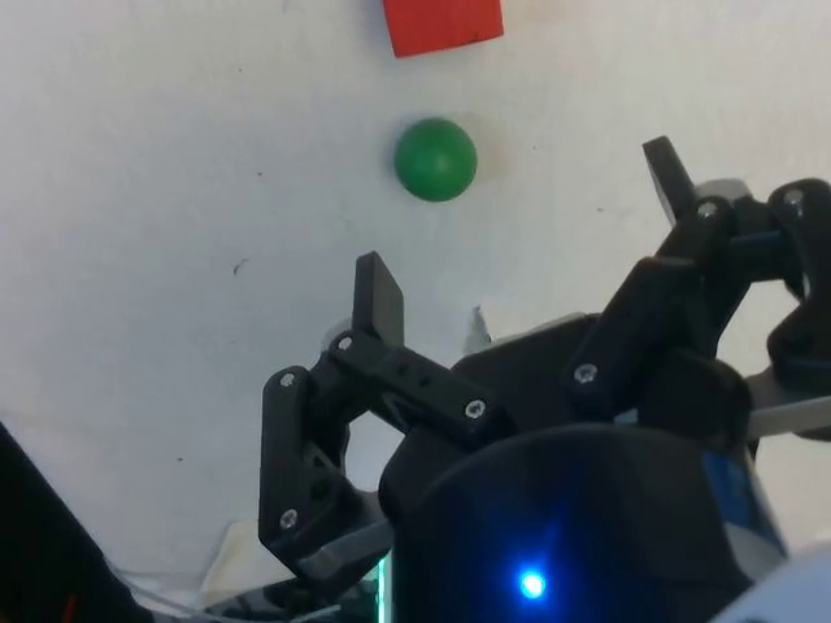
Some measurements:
Q1. Based on this photo, what's the distance between the smooth green ball at <434, 152> and the red block at <422, 25>?
A1. Roughly 7.3cm in a straight line.

Q2. Please check if the smooth green ball's width goes beyond 9.6cm. True or false?
A2. false

Q3. How much distance separates the camera from the red block?
A3. I'd estimate 34.5cm.

